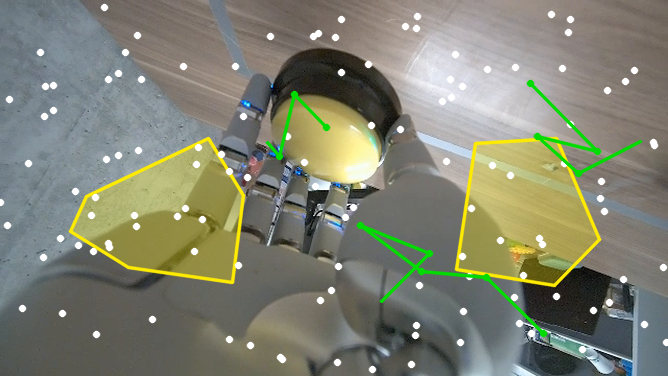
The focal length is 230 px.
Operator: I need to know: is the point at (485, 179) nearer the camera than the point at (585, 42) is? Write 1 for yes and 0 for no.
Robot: 0
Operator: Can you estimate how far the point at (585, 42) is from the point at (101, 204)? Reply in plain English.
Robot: The distance separating the point at (101, 204) and the point at (585, 42) is roughly 68.4cm.
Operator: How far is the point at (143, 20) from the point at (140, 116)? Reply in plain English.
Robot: A straight line from the point at (143, 20) to the point at (140, 116) would be 22.2cm long.
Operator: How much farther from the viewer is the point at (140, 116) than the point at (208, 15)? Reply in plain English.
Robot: With the point at (208, 15) set to zero depth, the point at (140, 116) sits at 20.8cm.
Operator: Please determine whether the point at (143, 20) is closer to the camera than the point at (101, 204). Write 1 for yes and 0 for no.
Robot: 1
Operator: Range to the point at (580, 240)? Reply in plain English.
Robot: The point at (580, 240) is at a depth of 44.2cm.
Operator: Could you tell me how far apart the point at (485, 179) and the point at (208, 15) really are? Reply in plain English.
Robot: Taking depth into account, the point at (485, 179) and the point at (208, 15) are 42.3cm apart.
